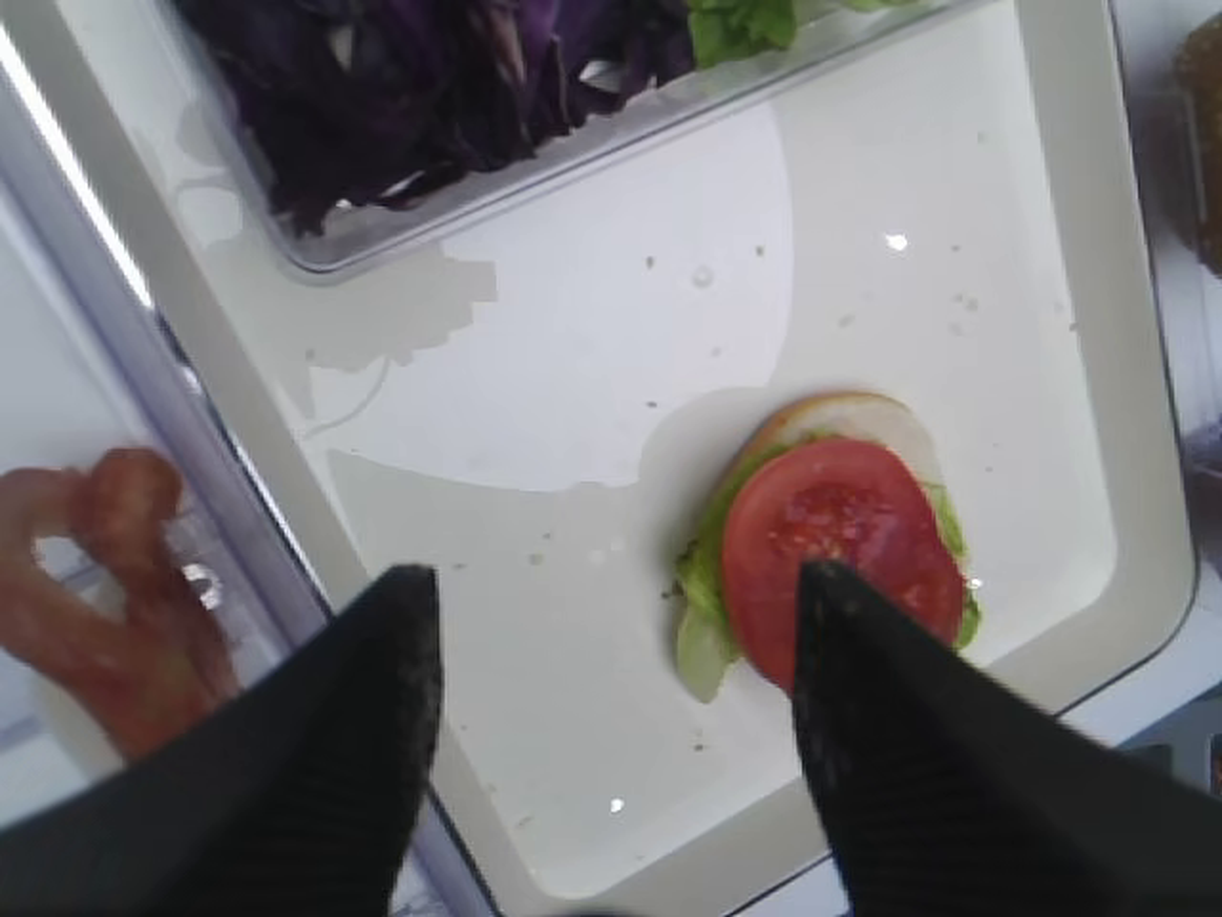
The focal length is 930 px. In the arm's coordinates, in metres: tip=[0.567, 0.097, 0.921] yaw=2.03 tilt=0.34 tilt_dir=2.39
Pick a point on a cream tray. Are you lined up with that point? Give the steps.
Cream tray: pixel (573, 476)
Spot straight below the gripper: (448, 398)
Error right in the picture ≈ 0.035 m
Error up in the picture ≈ -0.025 m
Picture right, in the arm's axes = (cos(yaw), sin(yaw)) = (cos(2.03), sin(2.03)) = (-0.443, 0.896)
Picture up, in the arm's axes = (-sin(yaw), cos(yaw)) = (-0.896, -0.443)
Move = error right × picture right + error up × picture up = 0.035 × (-0.443, 0.896) + (-0.025) × (-0.896, -0.443) = (0.007, 0.042) m
Target = tip + move = (0.567, 0.097) + (0.007, 0.042) = (0.574, 0.139) m
Length of the move = √(0.007² + 0.042²) = 0.043 m
Lined up (within 0.02 m)? 0.043 ≥ 0.02, so no
